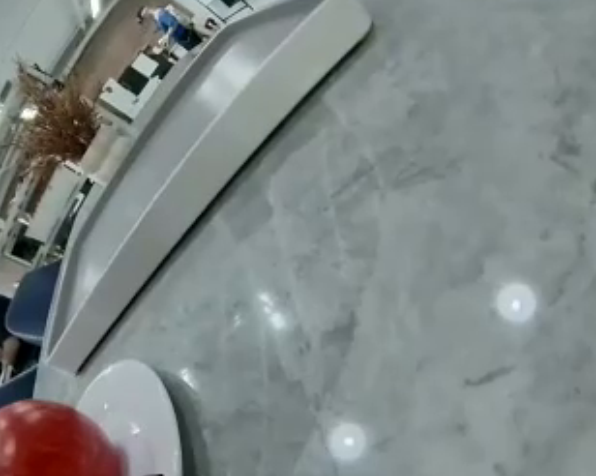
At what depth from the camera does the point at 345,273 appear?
9.8cm

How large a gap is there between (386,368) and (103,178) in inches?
23.51

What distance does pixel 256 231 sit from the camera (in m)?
0.138

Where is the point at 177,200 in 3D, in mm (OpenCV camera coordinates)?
(-67, -25, 165)

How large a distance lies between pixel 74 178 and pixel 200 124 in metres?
2.549

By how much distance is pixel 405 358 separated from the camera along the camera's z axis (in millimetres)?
76

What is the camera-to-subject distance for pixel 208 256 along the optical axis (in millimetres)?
153

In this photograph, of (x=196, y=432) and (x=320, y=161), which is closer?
(x=196, y=432)

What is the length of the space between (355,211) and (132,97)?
576.4 centimetres

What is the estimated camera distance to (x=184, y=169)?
16.1 centimetres

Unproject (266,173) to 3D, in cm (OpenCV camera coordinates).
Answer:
(-1.5, -3.4, 16.0)

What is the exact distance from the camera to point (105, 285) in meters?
0.165

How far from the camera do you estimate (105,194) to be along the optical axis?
0.362m

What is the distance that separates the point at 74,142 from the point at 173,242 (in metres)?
0.456

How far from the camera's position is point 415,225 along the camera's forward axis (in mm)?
96

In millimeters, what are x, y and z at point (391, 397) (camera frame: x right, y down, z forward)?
(27, 38, 71)

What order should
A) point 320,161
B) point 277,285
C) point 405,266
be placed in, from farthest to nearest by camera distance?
point 320,161, point 277,285, point 405,266

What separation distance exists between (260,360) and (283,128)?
0.130 metres

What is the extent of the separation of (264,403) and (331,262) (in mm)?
52

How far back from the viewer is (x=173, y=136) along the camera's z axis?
299 millimetres

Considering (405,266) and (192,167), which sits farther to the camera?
(192,167)

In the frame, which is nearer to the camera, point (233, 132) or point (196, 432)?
point (196, 432)

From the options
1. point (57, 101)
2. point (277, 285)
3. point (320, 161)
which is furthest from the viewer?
point (57, 101)
